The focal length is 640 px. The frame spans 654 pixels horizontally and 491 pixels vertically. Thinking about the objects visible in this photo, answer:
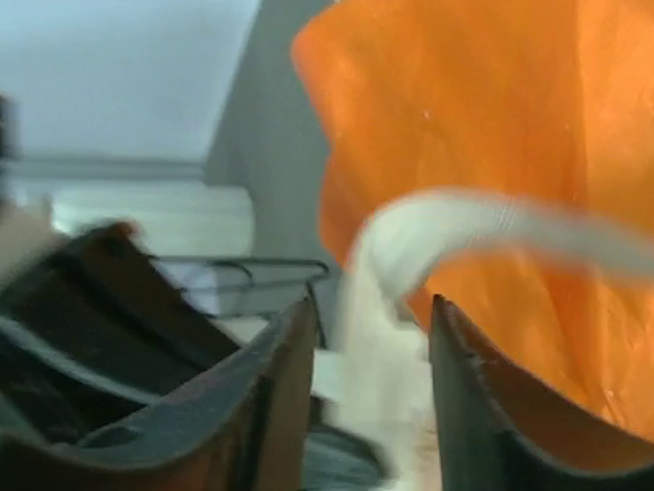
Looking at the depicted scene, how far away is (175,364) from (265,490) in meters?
0.098

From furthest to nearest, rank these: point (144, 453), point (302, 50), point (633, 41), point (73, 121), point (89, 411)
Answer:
point (73, 121)
point (302, 50)
point (89, 411)
point (633, 41)
point (144, 453)

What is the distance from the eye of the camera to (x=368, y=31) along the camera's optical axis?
0.259 meters

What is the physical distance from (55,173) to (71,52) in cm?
24.7

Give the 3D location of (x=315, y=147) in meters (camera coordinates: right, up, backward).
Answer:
(-0.009, 0.087, -0.566)

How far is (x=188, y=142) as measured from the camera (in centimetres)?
102.1

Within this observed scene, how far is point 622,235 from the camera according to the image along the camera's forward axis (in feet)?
0.561

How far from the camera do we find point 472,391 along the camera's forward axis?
10.2cm

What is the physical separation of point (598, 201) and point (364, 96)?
12.0cm

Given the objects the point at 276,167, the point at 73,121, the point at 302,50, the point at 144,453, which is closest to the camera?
the point at 144,453

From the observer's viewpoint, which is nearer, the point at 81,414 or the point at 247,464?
the point at 247,464

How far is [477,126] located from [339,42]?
0.257ft

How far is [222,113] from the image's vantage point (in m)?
0.903

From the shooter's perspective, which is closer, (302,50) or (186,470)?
(186,470)

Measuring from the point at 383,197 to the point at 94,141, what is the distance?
0.822 meters

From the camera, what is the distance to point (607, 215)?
18.0 centimetres

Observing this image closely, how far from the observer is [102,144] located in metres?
0.991

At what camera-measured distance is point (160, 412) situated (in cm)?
8.7

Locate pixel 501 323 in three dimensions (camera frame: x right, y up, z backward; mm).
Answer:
(63, -28, -225)

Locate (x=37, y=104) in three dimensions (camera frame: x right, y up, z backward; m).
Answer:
(-0.389, 0.192, -0.885)

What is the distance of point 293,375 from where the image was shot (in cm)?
13.3

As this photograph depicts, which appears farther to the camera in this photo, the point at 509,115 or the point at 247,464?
the point at 509,115

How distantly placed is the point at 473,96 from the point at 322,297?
340 millimetres
